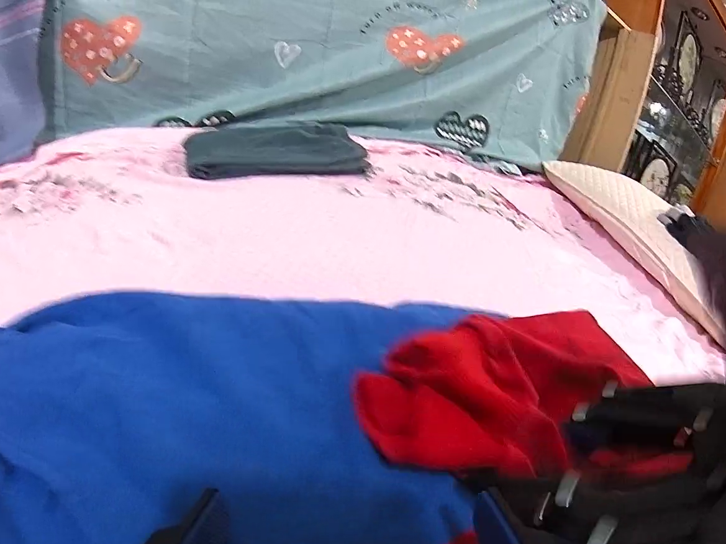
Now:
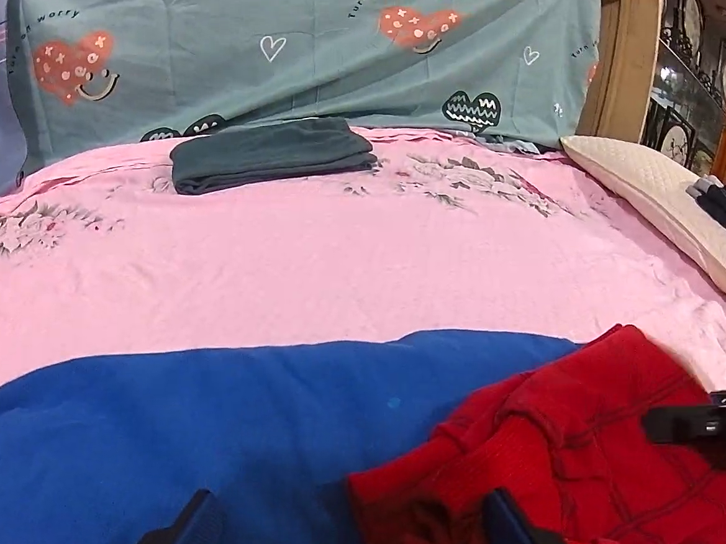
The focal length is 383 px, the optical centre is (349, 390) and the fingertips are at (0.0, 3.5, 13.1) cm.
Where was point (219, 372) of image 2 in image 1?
[244, 315]
